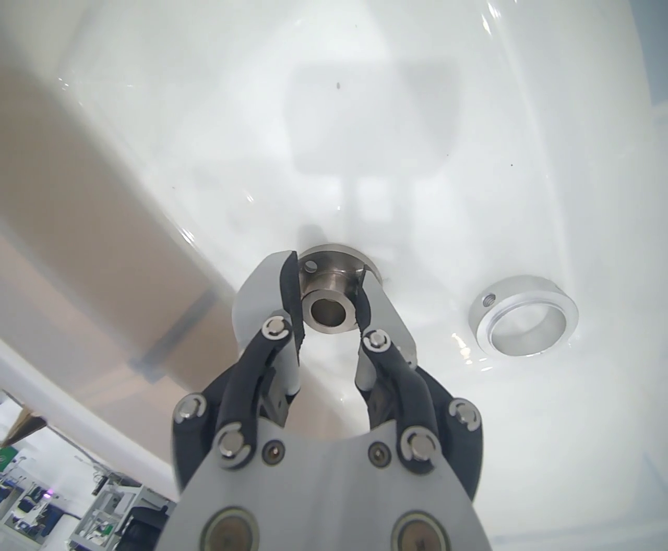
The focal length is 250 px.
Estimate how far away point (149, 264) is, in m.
0.130
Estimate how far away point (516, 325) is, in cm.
13.8
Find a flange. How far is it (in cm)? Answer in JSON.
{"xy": [330, 270], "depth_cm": 13.4}
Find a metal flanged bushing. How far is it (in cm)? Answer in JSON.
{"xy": [520, 314], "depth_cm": 13.4}
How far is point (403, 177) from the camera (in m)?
0.112
